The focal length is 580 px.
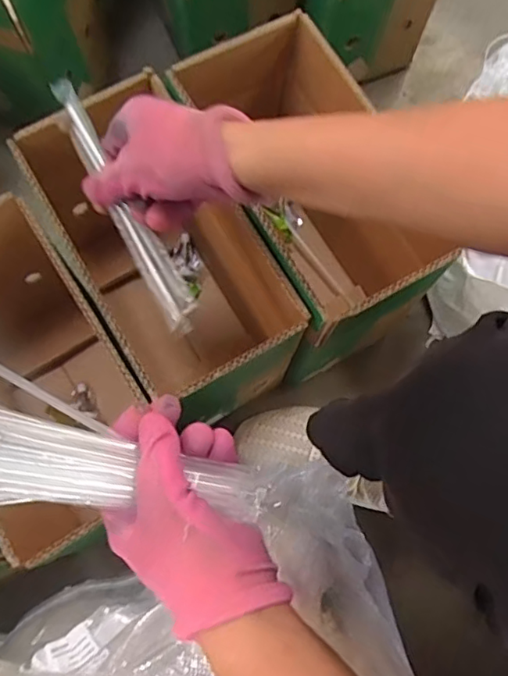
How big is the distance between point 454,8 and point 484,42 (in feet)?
0.20

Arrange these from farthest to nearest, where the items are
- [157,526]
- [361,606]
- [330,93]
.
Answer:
[330,93], [361,606], [157,526]

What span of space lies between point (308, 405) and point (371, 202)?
36.1cm

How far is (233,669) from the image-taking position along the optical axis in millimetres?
268

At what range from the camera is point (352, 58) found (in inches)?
28.53

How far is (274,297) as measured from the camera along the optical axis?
0.51 meters

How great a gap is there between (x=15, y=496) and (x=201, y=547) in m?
0.11

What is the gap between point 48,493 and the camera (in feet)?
1.03

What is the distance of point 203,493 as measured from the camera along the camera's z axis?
343mm

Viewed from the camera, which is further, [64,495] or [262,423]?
[262,423]

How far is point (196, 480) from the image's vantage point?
34.6cm

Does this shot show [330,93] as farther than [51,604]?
Yes

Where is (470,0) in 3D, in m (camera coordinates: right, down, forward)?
(0.289, -0.449, 0.797)

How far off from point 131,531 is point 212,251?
379 mm

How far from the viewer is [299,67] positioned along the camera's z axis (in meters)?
0.58

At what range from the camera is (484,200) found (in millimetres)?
303

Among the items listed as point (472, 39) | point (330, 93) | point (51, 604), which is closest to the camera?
point (51, 604)

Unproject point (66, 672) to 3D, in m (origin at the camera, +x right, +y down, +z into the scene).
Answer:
(-0.138, 0.246, 0.407)

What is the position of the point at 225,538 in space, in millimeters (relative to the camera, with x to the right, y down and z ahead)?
(-15, 108, 305)

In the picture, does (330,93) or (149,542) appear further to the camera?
(330,93)

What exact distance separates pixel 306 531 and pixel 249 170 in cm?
27.0

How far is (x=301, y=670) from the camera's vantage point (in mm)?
268

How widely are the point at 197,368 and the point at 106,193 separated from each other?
292mm
